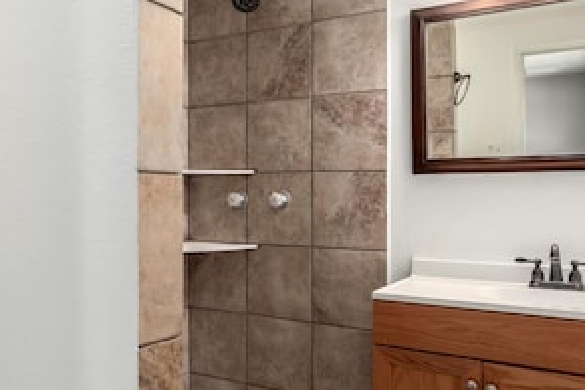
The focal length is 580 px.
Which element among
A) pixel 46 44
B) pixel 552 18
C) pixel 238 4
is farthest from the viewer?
pixel 238 4

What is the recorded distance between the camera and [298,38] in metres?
2.43

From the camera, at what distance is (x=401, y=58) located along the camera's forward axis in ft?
7.62

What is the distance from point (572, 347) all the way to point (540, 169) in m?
0.65

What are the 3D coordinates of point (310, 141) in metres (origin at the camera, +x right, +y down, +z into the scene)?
(0.06, -0.22, 2.41)

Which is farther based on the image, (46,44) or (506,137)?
(506,137)

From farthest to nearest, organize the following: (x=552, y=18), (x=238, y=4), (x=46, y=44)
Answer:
(x=238, y=4) → (x=552, y=18) → (x=46, y=44)

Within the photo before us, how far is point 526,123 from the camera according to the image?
2.12 m

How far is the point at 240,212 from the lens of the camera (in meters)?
2.55

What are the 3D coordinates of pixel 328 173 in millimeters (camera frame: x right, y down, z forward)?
(126, -87, 2374)

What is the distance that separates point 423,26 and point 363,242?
841 mm

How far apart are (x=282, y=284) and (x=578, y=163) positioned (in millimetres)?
1151

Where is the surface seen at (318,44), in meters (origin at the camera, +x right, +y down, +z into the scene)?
(0.09, -0.61, 2.39)

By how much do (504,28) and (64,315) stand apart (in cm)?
183

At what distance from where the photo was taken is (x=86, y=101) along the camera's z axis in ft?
3.11

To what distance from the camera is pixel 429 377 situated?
183 cm

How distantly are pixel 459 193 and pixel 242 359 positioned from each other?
1149mm

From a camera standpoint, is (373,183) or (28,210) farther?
(373,183)

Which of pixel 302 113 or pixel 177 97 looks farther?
pixel 302 113

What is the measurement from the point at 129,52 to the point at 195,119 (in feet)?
5.59

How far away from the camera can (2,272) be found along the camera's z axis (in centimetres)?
104

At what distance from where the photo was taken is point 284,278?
2465 millimetres

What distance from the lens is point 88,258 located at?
94 centimetres
